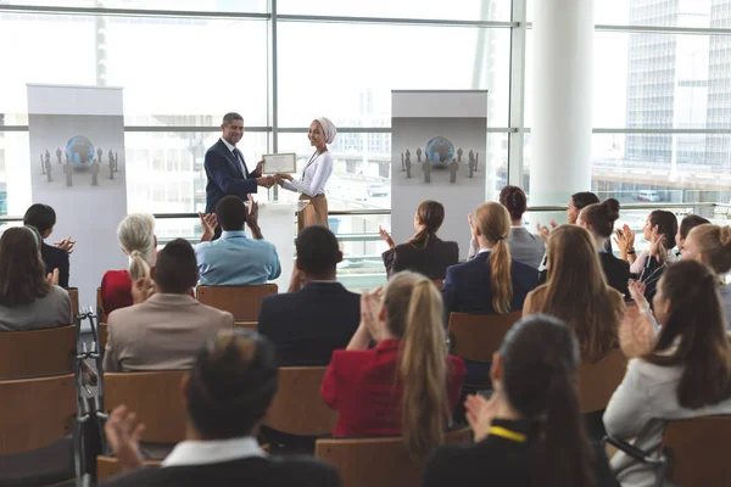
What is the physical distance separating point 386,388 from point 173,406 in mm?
867

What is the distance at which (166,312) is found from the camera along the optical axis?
312cm

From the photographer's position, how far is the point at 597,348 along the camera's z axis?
3314 mm

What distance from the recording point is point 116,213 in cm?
739

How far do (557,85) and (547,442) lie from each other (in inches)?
316

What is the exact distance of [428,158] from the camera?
8.05m

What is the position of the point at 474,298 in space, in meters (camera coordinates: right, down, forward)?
(0.55, 0.28, 4.12)

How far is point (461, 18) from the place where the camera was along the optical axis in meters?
9.80

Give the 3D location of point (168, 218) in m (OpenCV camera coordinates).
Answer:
(-1.95, -0.25, 8.13)

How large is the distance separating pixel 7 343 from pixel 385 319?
189 cm

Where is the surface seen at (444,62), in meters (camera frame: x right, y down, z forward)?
(0.94, -2.16, 9.83)

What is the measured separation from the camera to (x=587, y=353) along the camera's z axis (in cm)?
329

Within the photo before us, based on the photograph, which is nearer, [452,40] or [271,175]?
[271,175]

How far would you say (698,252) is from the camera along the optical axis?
3826 mm

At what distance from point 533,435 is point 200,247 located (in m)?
3.52

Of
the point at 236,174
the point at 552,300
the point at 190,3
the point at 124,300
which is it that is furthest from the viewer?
the point at 190,3

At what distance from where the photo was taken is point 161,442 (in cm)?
296

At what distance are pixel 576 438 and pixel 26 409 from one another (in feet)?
6.50

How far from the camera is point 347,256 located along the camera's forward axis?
9.59m

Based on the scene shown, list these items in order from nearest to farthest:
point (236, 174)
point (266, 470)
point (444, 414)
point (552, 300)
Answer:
point (266, 470)
point (444, 414)
point (552, 300)
point (236, 174)

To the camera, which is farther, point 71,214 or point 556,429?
point 71,214

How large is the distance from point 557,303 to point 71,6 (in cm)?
697

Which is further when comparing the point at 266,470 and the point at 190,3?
the point at 190,3
